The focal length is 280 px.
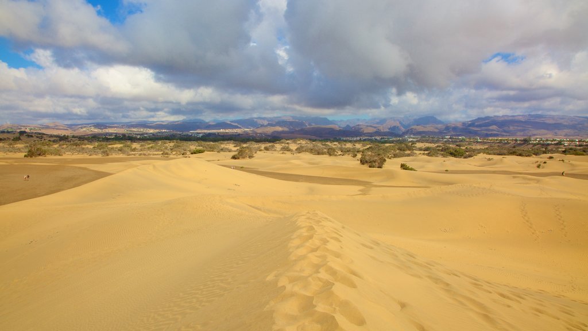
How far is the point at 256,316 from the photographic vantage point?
2.79 metres

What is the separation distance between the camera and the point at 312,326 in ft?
8.22

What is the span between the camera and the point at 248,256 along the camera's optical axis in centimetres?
526

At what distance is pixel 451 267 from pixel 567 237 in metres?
6.73

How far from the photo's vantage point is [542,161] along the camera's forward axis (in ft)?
128

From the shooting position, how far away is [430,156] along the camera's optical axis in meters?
53.2

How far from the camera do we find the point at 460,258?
803cm

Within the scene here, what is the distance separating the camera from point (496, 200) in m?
13.7

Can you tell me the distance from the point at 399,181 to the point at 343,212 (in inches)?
590

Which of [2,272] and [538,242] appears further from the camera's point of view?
[538,242]

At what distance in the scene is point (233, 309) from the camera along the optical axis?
3193 mm

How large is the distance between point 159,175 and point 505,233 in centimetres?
2071

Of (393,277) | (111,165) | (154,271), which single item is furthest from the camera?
(111,165)

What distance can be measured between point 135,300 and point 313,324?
11.7 ft

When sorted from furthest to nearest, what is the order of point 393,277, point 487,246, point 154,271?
point 487,246, point 154,271, point 393,277

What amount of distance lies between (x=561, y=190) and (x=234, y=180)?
2292cm

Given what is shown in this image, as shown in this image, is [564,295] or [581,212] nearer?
[564,295]

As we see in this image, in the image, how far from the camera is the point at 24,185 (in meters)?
16.6

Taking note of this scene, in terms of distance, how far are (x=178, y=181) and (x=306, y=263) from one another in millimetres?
18347

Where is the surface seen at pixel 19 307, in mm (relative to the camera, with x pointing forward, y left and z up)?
(5211, 5051, -2613)

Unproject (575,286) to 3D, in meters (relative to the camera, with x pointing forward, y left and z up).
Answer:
(6.59, -6.55, -2.81)

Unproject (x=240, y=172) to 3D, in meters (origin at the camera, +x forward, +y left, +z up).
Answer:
(24.73, 4.69, -0.63)

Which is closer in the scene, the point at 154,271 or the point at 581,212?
the point at 154,271
